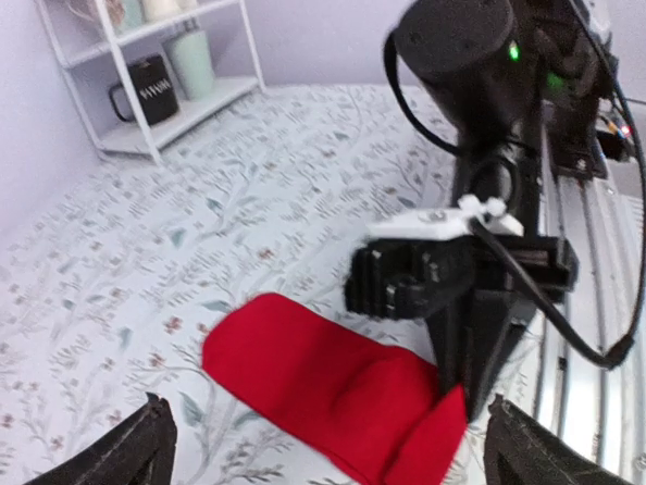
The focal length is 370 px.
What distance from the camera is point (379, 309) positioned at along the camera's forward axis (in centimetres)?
12.0

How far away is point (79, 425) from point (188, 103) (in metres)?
0.588

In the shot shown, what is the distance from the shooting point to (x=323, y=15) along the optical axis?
639 millimetres

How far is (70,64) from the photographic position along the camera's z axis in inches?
19.15

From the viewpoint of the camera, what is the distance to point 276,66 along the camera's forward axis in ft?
2.498

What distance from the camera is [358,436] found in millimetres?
190

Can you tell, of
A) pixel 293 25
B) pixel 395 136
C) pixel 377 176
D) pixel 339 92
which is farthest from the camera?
pixel 293 25

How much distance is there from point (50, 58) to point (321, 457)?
2.368ft

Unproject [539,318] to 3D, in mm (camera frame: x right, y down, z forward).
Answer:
(157, 55, 233)

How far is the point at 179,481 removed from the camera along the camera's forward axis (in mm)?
190

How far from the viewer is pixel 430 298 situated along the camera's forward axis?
117 mm

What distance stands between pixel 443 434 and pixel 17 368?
38.6cm

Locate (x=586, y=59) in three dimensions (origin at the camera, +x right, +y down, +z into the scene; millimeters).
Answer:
(164, -114, 171)

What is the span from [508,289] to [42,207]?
0.706 meters

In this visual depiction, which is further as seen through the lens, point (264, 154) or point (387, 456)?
point (264, 154)

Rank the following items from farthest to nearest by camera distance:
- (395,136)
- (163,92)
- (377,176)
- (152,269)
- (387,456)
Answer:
1. (163,92)
2. (395,136)
3. (377,176)
4. (152,269)
5. (387,456)

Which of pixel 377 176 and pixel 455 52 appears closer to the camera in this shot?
pixel 455 52

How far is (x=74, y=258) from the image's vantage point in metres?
0.393

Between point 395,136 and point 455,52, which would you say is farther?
point 395,136

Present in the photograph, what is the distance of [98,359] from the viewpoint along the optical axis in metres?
0.272

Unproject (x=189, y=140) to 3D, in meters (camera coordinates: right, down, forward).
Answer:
(-0.226, -0.171, 0.584)

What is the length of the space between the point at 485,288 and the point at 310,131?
41.0 centimetres

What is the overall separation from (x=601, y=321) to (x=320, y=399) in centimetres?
21.1
